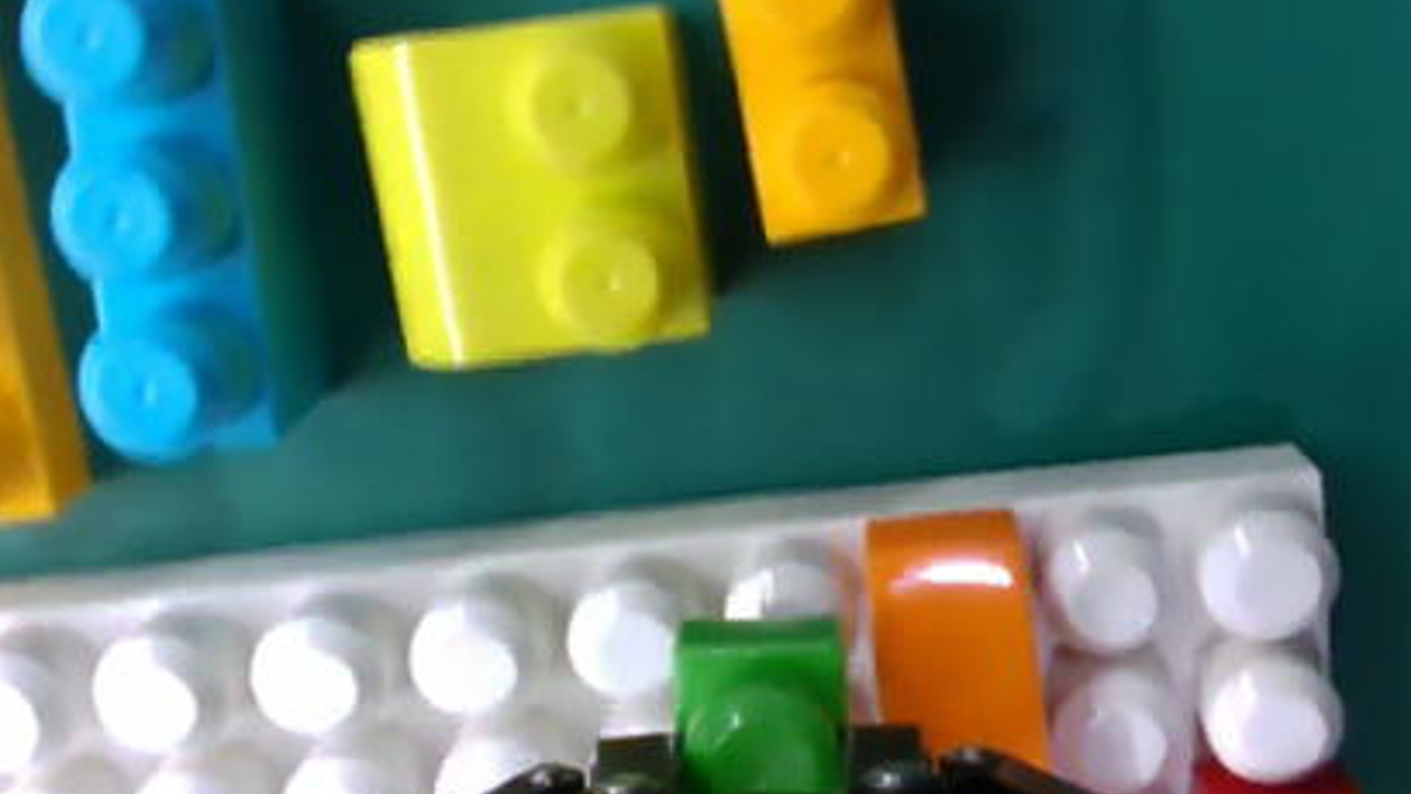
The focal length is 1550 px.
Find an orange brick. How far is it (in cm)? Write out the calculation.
Pixel: (946, 560)
Edges: (874, 650), (1032, 635)
Apparent size = √((1032 − 874)² + (650 − 635)²) = 159 px
Real size ≈ 3.1 cm
Distance = focal length × real size ÷ apparent size = 1550 × 3.1 ÷ 159 = 30.2 cm
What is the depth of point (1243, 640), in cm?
32.4
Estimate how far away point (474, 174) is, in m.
0.297
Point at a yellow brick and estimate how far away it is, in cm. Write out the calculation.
Pixel: (526, 122)
Edges: (510, 25), (554, 353)
Apparent size = √((554 − 510)² + (353 − 25)²) = 331 px
Real size ≈ 6.3 cm
Distance = focal length × real size ÷ apparent size = 1550 × 6.3 ÷ 331 = 29.5 cm
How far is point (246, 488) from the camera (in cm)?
35.0
